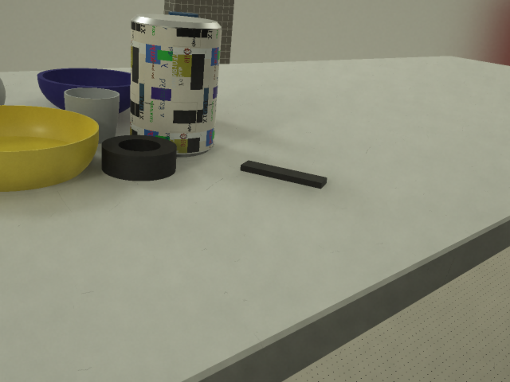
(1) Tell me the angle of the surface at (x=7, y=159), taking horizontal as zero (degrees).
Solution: about 88 degrees
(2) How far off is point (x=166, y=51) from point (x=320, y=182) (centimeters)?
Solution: about 16cm
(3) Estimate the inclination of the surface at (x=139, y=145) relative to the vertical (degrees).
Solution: about 0 degrees
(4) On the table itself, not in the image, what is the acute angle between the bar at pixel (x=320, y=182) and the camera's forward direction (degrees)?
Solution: about 69 degrees
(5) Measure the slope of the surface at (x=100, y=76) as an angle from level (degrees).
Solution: about 79 degrees
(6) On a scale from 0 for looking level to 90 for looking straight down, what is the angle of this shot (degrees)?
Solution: about 21 degrees
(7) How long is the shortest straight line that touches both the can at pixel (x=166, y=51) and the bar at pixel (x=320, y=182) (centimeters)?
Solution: about 4cm
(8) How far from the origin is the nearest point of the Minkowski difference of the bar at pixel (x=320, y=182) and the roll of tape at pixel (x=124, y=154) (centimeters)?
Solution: about 5cm
